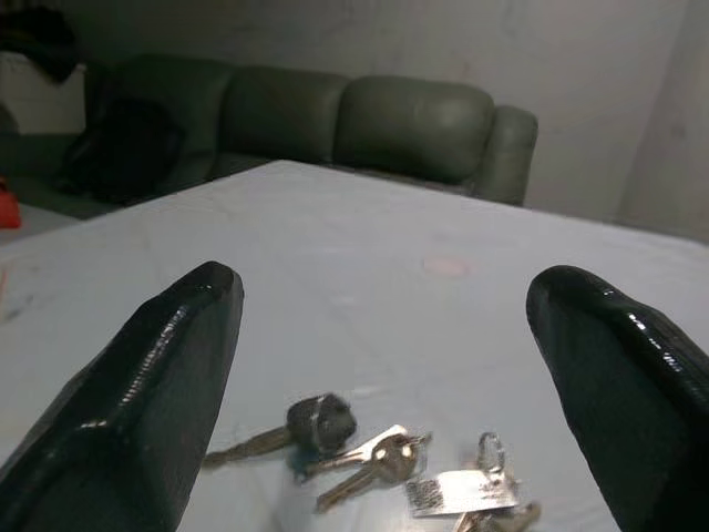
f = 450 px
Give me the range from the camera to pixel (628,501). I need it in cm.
Approximately 7.1 cm
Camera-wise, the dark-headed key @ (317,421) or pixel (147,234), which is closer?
The dark-headed key @ (317,421)
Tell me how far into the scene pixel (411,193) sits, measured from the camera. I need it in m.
Approximately 0.831 m
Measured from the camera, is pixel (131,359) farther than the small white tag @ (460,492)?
No
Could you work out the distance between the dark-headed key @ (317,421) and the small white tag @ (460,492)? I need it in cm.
Approximately 7.5 cm
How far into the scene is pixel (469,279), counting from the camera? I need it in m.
Approximately 0.460 m
